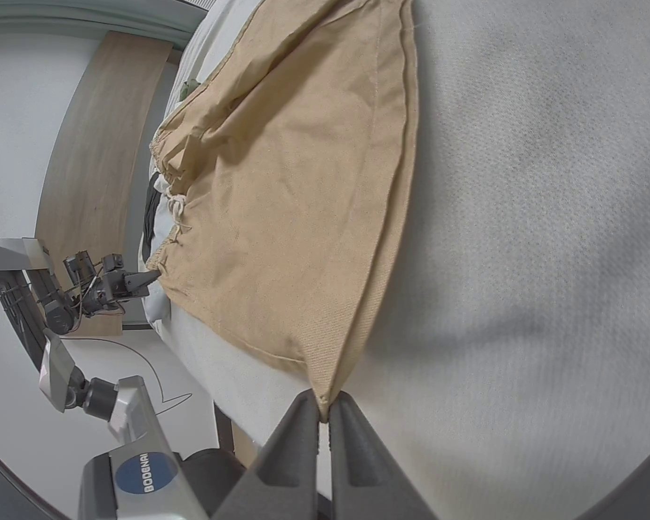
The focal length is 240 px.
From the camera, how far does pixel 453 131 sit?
0.089 m

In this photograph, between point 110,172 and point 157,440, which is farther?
point 110,172

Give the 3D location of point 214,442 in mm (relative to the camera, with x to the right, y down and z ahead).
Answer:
(-623, 1029, 1103)

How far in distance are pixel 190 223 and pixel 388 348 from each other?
307mm

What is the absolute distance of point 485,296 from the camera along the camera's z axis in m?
0.080

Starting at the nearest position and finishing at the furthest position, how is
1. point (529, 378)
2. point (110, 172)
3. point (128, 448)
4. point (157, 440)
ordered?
point (529, 378)
point (128, 448)
point (157, 440)
point (110, 172)

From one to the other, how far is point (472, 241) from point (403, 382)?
68 mm

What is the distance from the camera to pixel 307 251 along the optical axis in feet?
0.481

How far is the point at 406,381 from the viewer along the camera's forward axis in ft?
0.329

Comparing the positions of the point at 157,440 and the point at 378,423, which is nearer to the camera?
the point at 378,423

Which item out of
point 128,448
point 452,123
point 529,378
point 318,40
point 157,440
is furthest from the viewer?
point 157,440

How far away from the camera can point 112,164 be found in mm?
796

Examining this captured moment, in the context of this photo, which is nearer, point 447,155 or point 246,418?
point 447,155

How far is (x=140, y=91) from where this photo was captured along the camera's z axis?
85.2 cm

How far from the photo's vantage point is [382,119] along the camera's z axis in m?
0.102

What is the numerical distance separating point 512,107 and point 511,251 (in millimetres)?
56

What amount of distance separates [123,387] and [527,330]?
2.109 feet

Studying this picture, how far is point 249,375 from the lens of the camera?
0.673ft

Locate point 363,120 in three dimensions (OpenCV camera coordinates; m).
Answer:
(0.021, -0.075, 0.121)

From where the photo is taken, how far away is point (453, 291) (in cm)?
8.9

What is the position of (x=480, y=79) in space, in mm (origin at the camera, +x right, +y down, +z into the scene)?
(65, -76, 78)

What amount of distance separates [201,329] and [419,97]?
0.346 meters

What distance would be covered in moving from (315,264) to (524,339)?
105 mm
